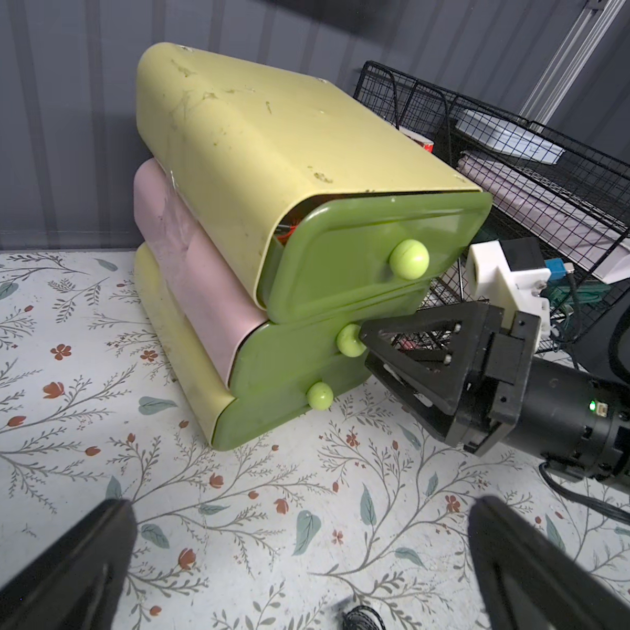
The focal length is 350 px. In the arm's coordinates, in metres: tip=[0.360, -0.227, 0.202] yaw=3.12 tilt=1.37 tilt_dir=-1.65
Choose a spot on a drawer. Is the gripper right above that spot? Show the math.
Drawer: at (339, 263)
Where the gripper would land: below the image
Gap right in the image ≈ 0.025 m
Gap up in the image ≈ 0.127 m
Image right, in the arm's axes = (cos(yaw), sin(yaw)) = (cos(3.12), sin(3.12)) = (-1.000, 0.022)
Image up, in the arm's axes = (-sin(yaw), cos(yaw)) = (-0.022, -1.000)
Move = gap right × image right + gap up × image up = 0.025 × (-1.000, 0.022) + 0.127 × (-0.022, -1.000) = (-0.028, -0.126) m
New position = tip + move = (0.360, -0.227) + (-0.028, -0.126) = (0.332, -0.353) m
Distance to move = √((-0.028)² + (-0.126)²) = 0.129 m
Lined up (within 0.02 m)? 0.129 ≥ 0.02, so no
